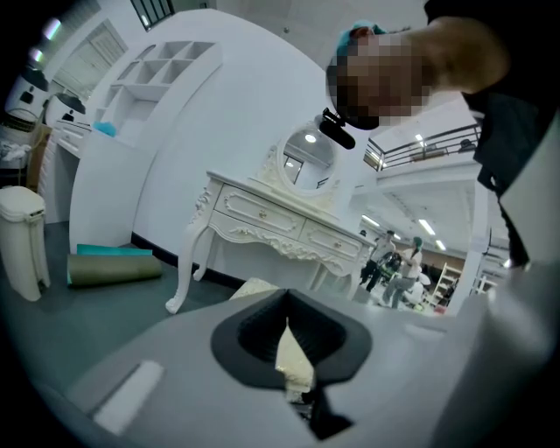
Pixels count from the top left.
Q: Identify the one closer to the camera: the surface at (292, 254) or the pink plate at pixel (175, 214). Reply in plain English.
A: I'd need a view that shows the pink plate, and this one doesn't.
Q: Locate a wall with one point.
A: (176, 132)
